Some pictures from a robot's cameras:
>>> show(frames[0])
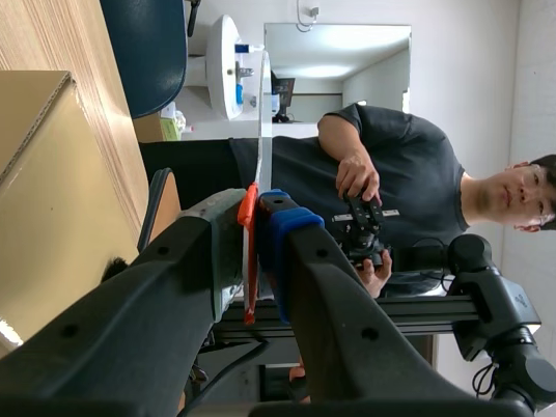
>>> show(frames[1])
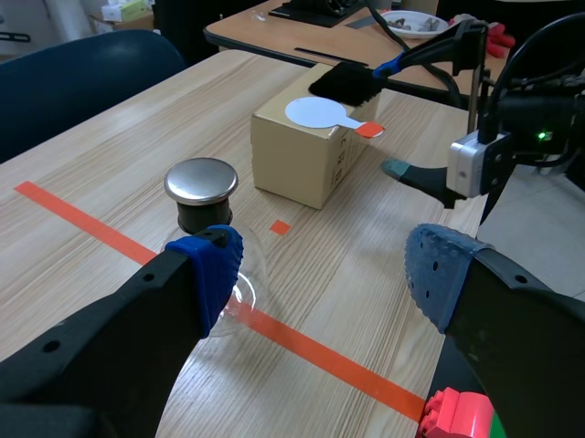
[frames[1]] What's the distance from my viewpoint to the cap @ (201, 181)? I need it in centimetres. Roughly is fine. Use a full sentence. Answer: The cap @ (201, 181) has a depth from the camera of 24 centimeters.
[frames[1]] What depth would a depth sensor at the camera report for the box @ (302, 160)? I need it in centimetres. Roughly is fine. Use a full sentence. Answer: The camera sees the box @ (302, 160) at a depth of 41 centimeters.
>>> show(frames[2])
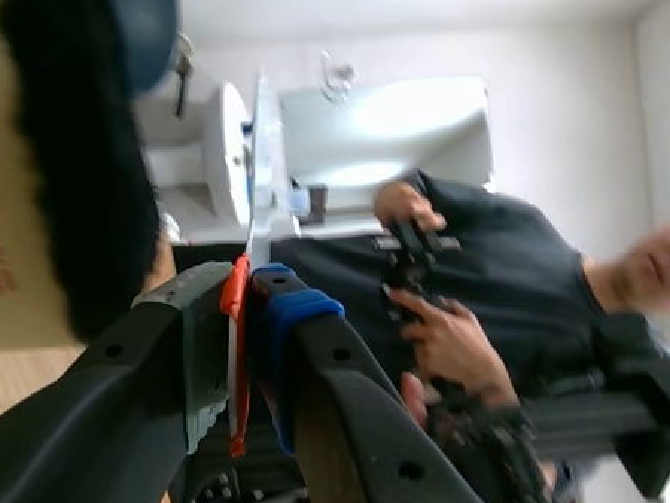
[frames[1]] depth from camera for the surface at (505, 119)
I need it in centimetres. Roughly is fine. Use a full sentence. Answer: The surface at (505, 119) appears at a camera distance of 28 centimeters.
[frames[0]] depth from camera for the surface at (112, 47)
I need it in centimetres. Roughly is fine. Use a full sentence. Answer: The distance between the camera and the surface at (112, 47) comes out to 49 centimeters.
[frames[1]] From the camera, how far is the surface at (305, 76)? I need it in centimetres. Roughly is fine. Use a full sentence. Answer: The camera depth at the surface at (305, 76) is 47 centimeters.
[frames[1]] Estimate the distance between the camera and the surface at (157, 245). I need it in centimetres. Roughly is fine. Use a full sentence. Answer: The surface at (157, 245) is at a depth of 40 centimeters.
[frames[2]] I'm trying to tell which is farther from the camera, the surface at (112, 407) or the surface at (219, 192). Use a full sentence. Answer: From the camera's viewpoint, the farther of the surface at (112, 407) and the surface at (219, 192) is the surface at (219, 192).
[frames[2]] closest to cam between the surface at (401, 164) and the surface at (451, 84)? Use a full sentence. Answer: From the camera's viewpoint, the closer of the surface at (401, 164) and the surface at (451, 84) is the surface at (451, 84).
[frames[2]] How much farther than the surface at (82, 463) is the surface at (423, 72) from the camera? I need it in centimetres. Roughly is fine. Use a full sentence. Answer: Relative to the surface at (82, 463), the surface at (423, 72) is further back by 250 centimeters.
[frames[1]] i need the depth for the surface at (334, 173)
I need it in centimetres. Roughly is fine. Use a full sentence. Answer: The distance from the camera to the surface at (334, 173) is 44 centimeters.
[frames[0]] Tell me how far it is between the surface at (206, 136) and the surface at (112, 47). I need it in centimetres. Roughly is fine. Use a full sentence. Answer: Going straight from the surface at (206, 136) to the surface at (112, 47) covers 193 centimeters.
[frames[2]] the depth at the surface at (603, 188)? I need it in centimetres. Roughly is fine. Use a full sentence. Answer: From where the picture was taken, the surface at (603, 188) is about 258 centimeters away.
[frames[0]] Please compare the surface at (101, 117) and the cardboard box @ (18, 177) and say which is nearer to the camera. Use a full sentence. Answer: Comparing the surface at (101, 117) with the cardboard box @ (18, 177), the nearer to the camera is the cardboard box @ (18, 177).
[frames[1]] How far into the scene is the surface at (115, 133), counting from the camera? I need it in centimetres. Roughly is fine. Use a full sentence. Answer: Measured from the camera, the surface at (115, 133) is 54 centimeters away.
